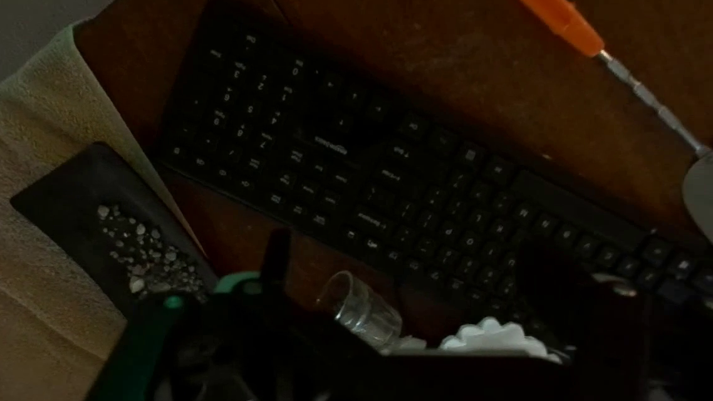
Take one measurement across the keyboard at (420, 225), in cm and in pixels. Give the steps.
Real span ≈ 12.3 cm
Edges: (395, 276), (467, 137)
Apparent span = sqrt((467 - 395)^2 + (276 - 137)^2) = 157 px
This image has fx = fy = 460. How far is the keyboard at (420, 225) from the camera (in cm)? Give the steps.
Distance from the camera = focal length * real span / apparent span = 460 * 12.3 / 157 = 36.0 cm
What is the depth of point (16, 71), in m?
0.369
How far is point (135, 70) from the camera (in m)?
0.356
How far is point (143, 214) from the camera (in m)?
0.381
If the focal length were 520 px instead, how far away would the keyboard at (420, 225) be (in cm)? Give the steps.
Distance from the camera = focal length * real span / apparent span = 520 * 12.3 / 157 = 40.7 cm
